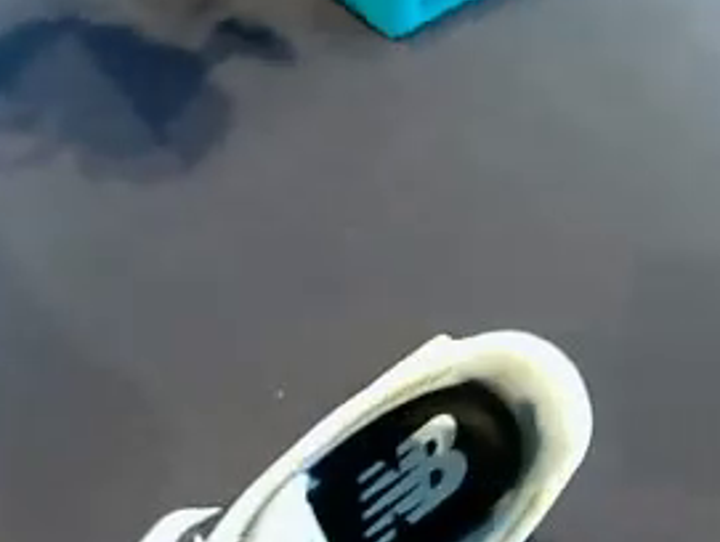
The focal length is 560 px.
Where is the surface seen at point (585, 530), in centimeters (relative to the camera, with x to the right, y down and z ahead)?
(10.8, 12.3, 23.3)

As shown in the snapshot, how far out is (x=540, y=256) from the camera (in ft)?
0.912

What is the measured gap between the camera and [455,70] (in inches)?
12.51

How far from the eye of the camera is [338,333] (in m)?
0.270

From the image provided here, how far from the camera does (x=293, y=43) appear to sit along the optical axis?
33.0 cm

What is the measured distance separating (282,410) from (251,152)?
0.142 m

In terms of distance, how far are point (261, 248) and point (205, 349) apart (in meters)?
0.058

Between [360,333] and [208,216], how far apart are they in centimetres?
10.5

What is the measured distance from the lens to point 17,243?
0.301 m

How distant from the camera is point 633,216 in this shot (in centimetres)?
28.4

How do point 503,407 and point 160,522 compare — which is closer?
point 503,407

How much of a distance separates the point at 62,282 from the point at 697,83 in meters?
0.413

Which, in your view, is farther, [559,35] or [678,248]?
[559,35]

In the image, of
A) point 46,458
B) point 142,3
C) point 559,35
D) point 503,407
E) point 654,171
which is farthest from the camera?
point 142,3

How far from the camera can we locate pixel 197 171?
0.998 feet

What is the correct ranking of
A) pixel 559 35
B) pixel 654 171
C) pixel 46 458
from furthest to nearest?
pixel 559 35 > pixel 654 171 > pixel 46 458

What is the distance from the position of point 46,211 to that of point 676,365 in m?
0.371

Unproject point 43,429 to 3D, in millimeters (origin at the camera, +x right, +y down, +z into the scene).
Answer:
(-176, 77, 264)

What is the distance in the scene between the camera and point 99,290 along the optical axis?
0.286 m

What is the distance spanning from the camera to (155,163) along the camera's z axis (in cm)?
30.8

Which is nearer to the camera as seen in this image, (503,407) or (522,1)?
(503,407)

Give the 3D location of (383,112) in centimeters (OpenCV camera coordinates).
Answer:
(1.2, -9.0, 30.9)

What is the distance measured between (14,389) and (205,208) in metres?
0.150
